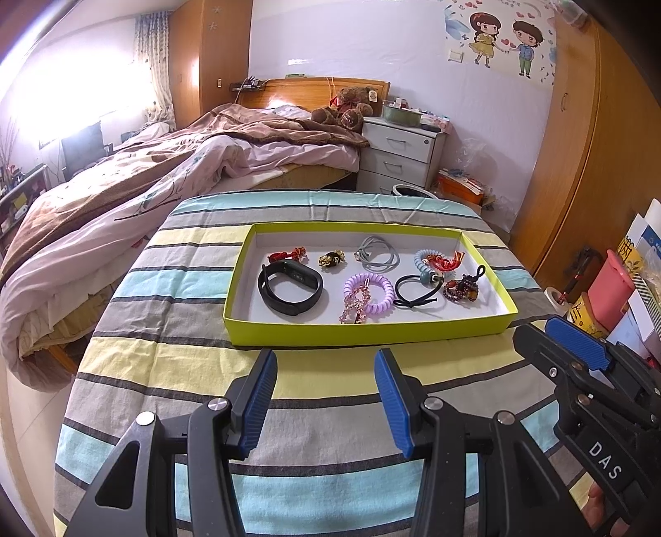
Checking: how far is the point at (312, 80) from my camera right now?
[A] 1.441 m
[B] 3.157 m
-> A
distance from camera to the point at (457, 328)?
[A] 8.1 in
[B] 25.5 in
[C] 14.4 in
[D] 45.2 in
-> A
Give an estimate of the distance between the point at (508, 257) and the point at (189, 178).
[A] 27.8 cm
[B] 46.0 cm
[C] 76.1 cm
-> C
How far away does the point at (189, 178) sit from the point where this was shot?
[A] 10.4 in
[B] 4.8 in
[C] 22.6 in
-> C
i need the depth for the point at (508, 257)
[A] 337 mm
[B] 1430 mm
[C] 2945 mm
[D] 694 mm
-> A
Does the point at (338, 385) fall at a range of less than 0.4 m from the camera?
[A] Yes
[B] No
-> A
